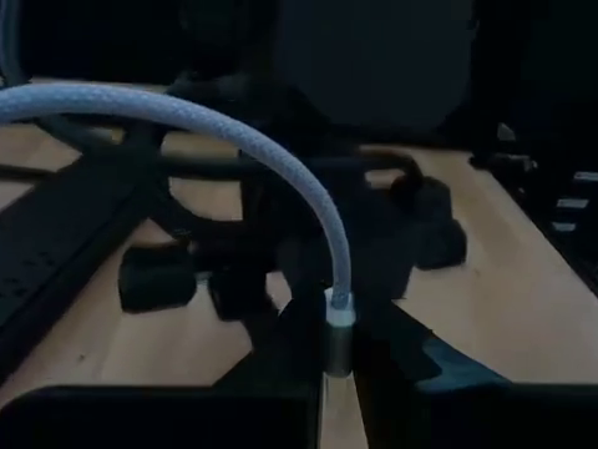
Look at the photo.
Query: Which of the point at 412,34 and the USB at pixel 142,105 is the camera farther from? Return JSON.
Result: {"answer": "point at 412,34"}
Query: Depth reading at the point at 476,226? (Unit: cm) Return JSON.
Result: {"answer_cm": 41.8}
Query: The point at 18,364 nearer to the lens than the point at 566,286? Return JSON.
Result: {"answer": true}
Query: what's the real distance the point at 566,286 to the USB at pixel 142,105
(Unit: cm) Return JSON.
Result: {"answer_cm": 39.3}
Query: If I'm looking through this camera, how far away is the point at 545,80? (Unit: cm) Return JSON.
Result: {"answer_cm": 51.5}
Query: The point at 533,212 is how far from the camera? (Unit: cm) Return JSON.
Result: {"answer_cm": 44.5}
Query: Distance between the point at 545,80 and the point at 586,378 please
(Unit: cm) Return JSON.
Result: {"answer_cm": 39.3}
